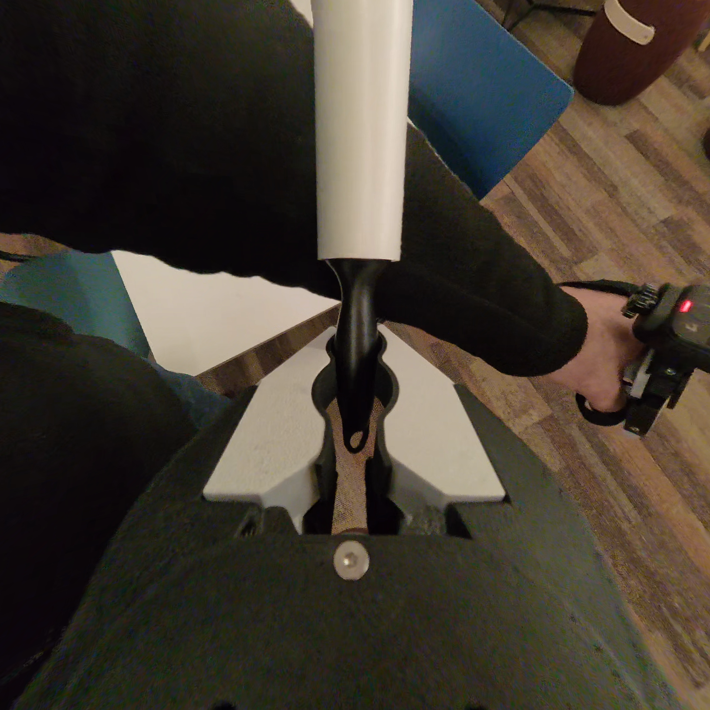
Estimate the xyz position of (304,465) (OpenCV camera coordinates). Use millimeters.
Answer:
(-12, 25, 69)

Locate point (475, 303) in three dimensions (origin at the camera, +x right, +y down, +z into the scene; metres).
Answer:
(0.073, -0.031, 0.180)

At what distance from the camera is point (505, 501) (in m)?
0.06

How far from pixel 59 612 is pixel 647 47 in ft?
8.15

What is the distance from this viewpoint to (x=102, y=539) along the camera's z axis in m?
0.15

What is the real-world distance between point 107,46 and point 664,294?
28.5 centimetres

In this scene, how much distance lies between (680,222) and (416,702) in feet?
7.53

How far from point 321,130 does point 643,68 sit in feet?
7.86

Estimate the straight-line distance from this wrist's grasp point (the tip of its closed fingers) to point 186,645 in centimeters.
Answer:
12.7

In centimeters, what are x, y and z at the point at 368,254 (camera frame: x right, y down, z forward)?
(0.5, -3.4, 10.2)

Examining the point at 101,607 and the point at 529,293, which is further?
the point at 529,293

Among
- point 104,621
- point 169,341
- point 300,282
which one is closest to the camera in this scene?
point 104,621

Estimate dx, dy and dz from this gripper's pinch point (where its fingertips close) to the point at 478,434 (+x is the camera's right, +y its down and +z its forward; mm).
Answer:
(32, 35, -75)

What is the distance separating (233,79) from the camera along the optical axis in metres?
0.11

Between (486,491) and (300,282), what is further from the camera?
(300,282)

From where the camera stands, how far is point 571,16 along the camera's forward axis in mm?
1864

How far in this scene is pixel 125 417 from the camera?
0.21m

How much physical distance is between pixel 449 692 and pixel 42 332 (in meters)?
0.26

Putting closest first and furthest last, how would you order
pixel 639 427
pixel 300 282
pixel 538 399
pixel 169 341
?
1. pixel 300 282
2. pixel 639 427
3. pixel 169 341
4. pixel 538 399

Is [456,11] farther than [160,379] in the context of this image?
Yes

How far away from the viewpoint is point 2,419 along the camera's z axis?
5.04 inches

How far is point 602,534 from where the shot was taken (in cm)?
115.0

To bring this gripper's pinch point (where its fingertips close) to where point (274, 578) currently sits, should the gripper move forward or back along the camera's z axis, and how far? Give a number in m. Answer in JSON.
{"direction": "back", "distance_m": 0.105}

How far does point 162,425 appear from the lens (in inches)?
10.64

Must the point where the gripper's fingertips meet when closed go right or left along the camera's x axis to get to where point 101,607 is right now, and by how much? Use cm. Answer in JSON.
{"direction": "left", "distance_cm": 4.0}

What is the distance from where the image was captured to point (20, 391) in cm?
14.1

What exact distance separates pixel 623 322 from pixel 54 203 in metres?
0.33
